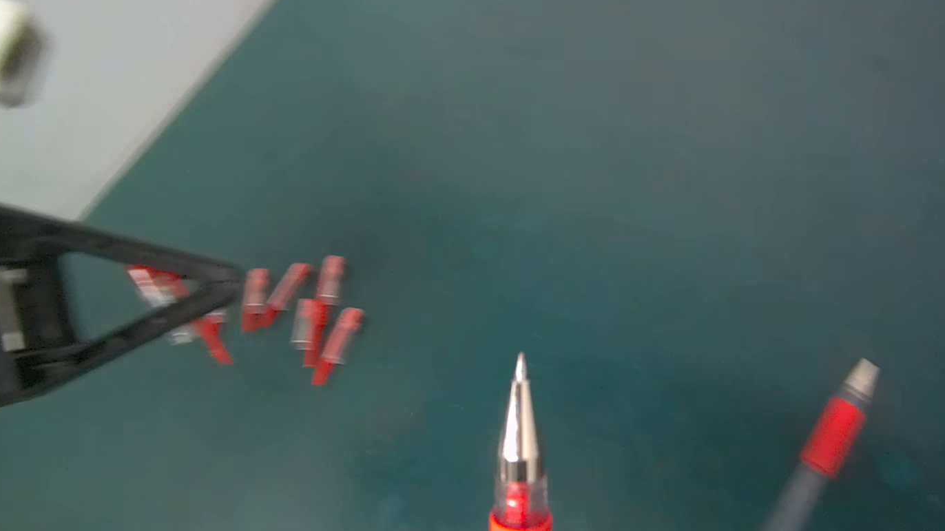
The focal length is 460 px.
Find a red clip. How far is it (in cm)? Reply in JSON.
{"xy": [348, 321], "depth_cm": 31.0}
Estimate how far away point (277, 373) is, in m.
0.312
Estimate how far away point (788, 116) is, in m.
0.281
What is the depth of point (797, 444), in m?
0.202
